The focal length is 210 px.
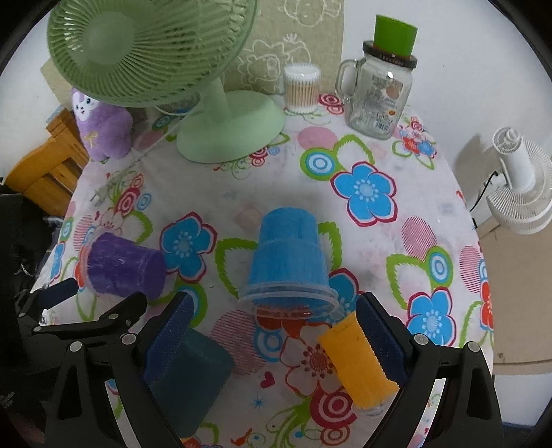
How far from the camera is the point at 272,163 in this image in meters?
0.260

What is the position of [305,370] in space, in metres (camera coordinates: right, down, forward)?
(0.029, 0.124, 0.165)

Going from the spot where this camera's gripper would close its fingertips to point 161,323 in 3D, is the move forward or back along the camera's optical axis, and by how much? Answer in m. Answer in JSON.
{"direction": "back", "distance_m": 0.049}

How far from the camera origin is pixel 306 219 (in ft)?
0.569

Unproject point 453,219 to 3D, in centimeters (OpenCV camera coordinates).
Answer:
(24.2, -2.1, 21.1)

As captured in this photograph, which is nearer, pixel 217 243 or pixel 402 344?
pixel 402 344

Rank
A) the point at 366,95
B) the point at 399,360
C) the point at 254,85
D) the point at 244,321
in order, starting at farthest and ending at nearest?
the point at 254,85 > the point at 366,95 > the point at 244,321 > the point at 399,360

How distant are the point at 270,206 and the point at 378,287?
145mm

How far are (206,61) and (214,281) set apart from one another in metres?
0.206

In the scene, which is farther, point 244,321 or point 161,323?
point 244,321

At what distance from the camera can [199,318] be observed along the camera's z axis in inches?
7.54

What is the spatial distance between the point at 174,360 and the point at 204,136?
0.275 m

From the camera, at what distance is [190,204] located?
246 mm

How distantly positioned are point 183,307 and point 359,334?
11.5 cm

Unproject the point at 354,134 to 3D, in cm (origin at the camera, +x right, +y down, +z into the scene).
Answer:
(11.9, -15.0, 27.6)

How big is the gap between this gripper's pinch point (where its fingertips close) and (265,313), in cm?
7.0

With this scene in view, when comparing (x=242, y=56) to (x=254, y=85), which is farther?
(x=254, y=85)

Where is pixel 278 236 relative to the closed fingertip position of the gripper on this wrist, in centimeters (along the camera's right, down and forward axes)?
(0.2, -3.5, 3.2)

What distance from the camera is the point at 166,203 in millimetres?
250

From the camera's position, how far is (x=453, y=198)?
223 mm

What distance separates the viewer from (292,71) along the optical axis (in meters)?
0.243

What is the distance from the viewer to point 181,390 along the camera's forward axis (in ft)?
0.397

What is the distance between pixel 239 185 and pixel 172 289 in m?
0.145

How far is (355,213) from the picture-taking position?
22.4 centimetres

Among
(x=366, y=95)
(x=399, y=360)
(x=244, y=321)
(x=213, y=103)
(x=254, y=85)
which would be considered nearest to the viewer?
(x=399, y=360)

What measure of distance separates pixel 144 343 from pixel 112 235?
6.78 inches

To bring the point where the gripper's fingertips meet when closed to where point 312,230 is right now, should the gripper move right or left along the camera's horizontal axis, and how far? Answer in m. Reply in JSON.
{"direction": "right", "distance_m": 0.030}
